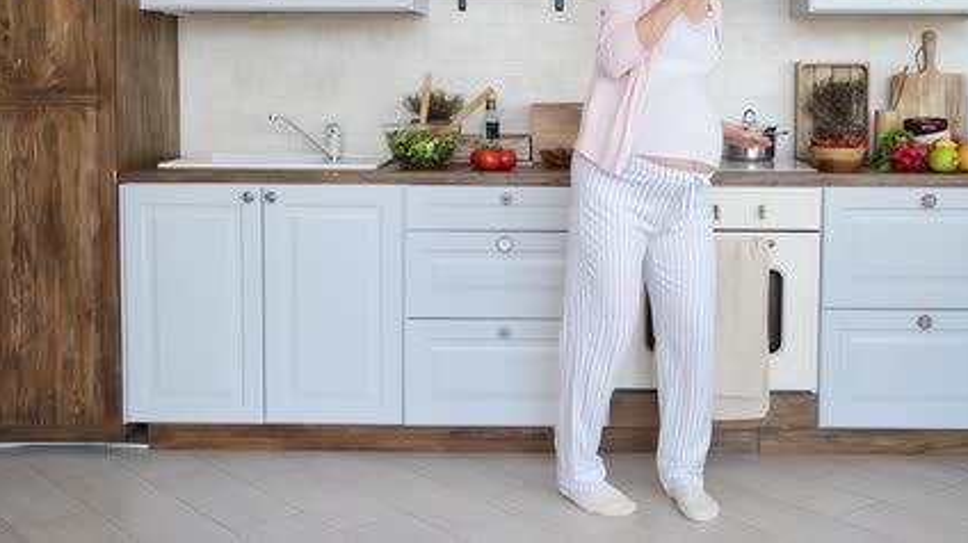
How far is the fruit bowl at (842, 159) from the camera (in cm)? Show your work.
Endpoints: (811, 159), (866, 159)
Physical span ~ 17.1 cm
Apparent span = 866 - 811 = 55 px
Focal length ~ 1130 px
Distance from the camera = focal length * physical span / apparent span = 1130 * 17.1 / 55 = 351.3 cm
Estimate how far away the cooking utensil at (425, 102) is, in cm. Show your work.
Endpoints: (428, 73), (422, 126)
Physical span ~ 17.9 cm
Apparent span = sqrt((428 - 422)**2 + (126 - 73)**2) = 53 px
Distance from the camera = focal length * physical span / apparent span = 1130 * 17.9 / 53 = 381.6 cm
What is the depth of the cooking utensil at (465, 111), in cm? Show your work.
Endpoints: (439, 136), (494, 88)
Physical span ~ 24.2 cm
Apparent span = sqrt((494 - 439)**2 + (136 - 88)**2) = 73 px
Distance from the camera = focal length * physical span / apparent span = 1130 * 24.2 / 73 = 374.6 cm
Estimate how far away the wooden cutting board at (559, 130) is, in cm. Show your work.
Endpoints: (538, 102), (538, 158)
Physical span ~ 19.0 cm
Apparent span = 158 - 102 = 56 px
Distance from the camera = focal length * physical span / apparent span = 1130 * 19.0 / 56 = 383.4 cm
